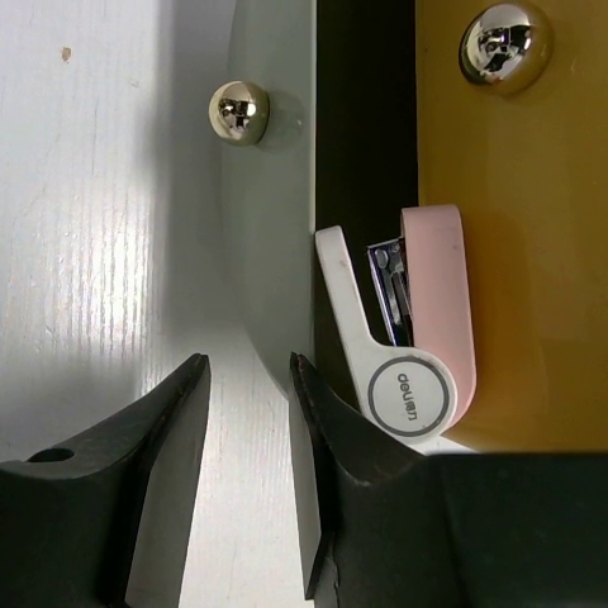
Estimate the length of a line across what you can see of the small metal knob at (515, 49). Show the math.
Actual span ≈ 2.2 cm
Edges: (466, 30), (546, 62)
Apparent span = √((546 − 466)² + (62 − 30)²) = 86 px
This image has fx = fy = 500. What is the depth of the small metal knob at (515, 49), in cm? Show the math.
Depth = focal length × actual span / apparent span = 500 × 2.2 / 86 = 12.8 cm
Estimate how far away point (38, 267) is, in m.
0.200
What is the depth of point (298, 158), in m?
0.157
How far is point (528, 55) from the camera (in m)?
0.123
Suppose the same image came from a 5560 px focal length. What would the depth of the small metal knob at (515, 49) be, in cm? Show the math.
Depth = focal length × actual span / apparent span = 5560 × 2.2 / 86 = 142.2 cm
